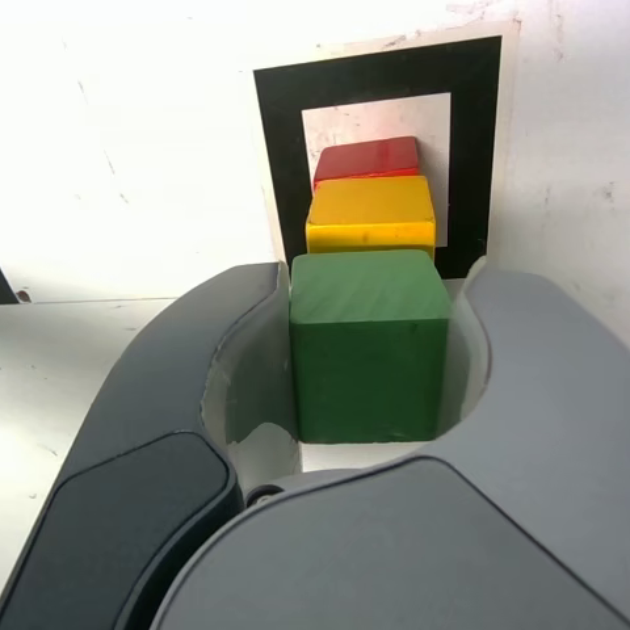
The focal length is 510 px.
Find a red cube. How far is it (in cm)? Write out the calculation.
Location: (377, 158)
Opposite edges: (316, 168), (418, 154)
Size in the image = sqrt((418 - 316)**2 + (168 - 154)**2) = 103 px
True size ~ 4.0 cm
Distance = focal length * true size / size in the image = 510 * 4.0 / 103 = 19.8 cm
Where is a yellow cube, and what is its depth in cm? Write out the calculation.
Location: (374, 213)
Opposite edges: (310, 212), (434, 216)
Size in the image = sqrt((434 - 310)**2 + (216 - 212)**2) = 124 px
True size ~ 4.0 cm
Distance = focal length * true size / size in the image = 510 * 4.0 / 124 = 16.5 cm
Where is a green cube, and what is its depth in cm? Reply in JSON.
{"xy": [369, 320], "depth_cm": 11.7}
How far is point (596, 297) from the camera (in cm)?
24.8
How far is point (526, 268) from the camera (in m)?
0.245
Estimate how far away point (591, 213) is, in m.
0.225
